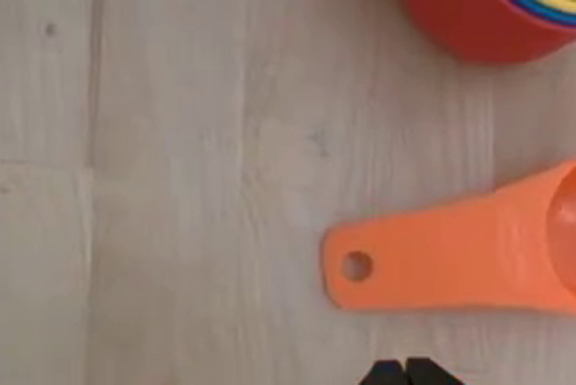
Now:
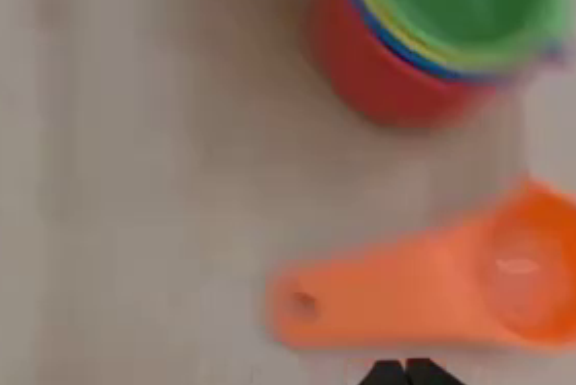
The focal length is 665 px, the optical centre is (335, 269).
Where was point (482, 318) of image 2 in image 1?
[553, 288]
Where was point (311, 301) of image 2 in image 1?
[367, 261]
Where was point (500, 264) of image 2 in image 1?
[570, 224]
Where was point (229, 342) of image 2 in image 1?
[278, 303]
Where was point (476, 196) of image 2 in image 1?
[547, 147]
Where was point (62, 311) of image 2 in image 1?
[101, 266]
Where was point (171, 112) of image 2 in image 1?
[219, 42]
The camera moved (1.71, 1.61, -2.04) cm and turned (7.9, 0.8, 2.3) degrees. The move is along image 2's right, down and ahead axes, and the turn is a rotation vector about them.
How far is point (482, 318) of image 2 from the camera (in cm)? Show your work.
Same point in image 1: (553, 288)
Lens distortion: small
Corrected for the turn = (553, 288) rotated by (-7.9, -0.8, -2.3) degrees = (548, 372)
Parallax in x = 548 - 482 = 66 px
Pixels from centre = 548 - 335 = 213 px
Depth = (focal length * move right - pixels from centre * move ahead) / parallax = (665 * 1.71 - 213 * (-2.04)) / 66 = (1137.15 - (-434.52)) / 66 = 1571.67 / 66 = 23.8 cm
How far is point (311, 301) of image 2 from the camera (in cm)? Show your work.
Same point in image 1: (367, 261)
Lens distortion: small
Corrected for the turn = (367, 261) rotated by (-7.9, -0.8, -2.3) degrees = (359, 352)
Parallax in y = 352 - 301 = 51 px
Pixels from centre = 352 - 269 = 83 px
Depth = (focal length * move down - pixels from centre * move ahead) / parallax = (665 * 1.61 - 83 * (-2.04)) / 51 = (1070.65 - (-169.32)) / 51 = 1239.97 / 51 = 24.3 cm
